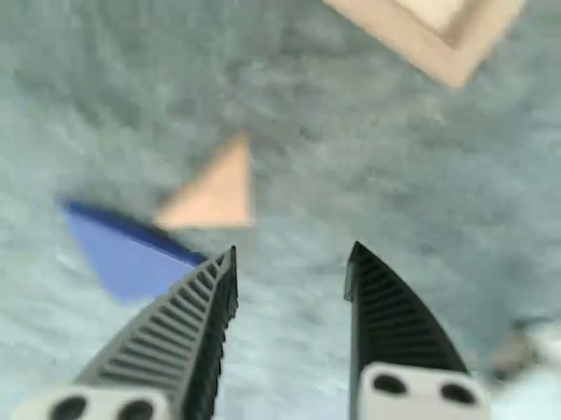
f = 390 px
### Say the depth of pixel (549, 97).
approx. 5.9 inches

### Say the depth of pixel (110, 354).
approx. 3.3 inches

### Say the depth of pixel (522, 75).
approx. 5.7 inches

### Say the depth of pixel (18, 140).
approx. 5.4 inches

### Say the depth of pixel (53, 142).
approx. 5.4 inches

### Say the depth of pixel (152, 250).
approx. 5.9 inches

